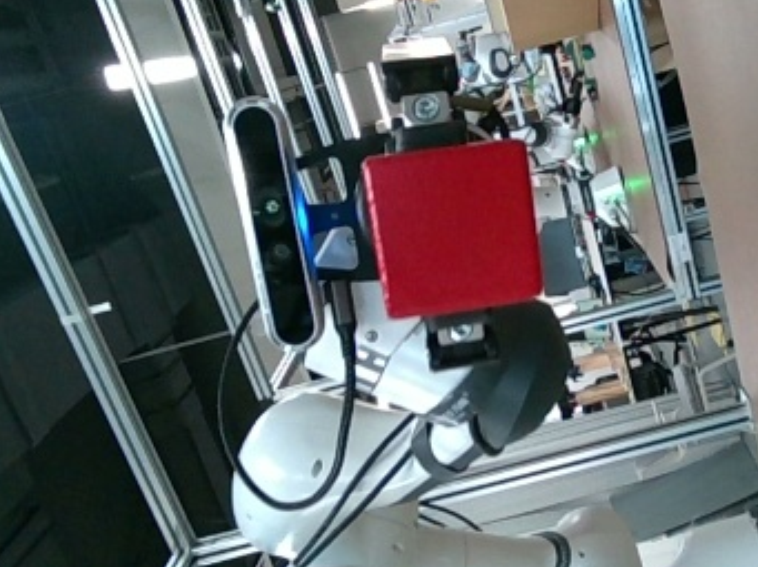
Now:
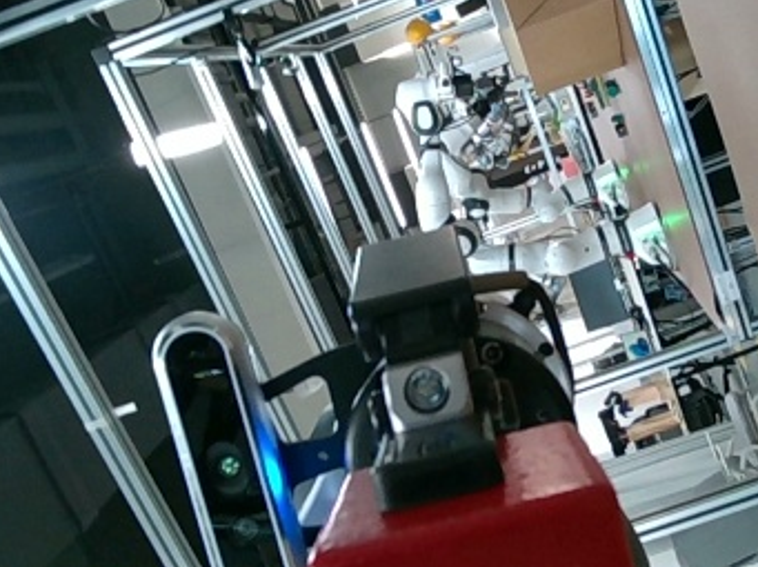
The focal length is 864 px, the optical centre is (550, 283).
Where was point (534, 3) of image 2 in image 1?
out of view
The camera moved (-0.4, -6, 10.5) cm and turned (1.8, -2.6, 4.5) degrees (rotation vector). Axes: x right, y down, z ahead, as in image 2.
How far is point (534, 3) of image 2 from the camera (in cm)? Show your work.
Same point in image 1: out of view, so can't triangulate
Estimated depth ≈ 207.4 cm
